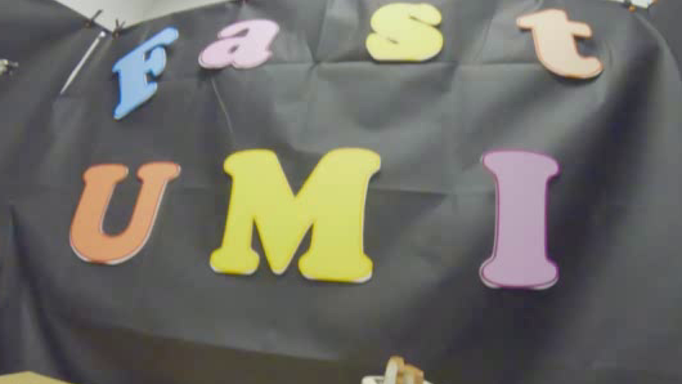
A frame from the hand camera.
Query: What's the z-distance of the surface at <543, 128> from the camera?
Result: About 32.4 inches from the camera.
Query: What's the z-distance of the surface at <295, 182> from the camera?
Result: About 35.6 inches from the camera.
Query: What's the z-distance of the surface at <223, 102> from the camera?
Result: About 41.3 inches from the camera.
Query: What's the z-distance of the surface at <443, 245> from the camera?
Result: About 30.4 inches from the camera.
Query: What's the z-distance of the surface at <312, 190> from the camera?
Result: About 34.8 inches from the camera.
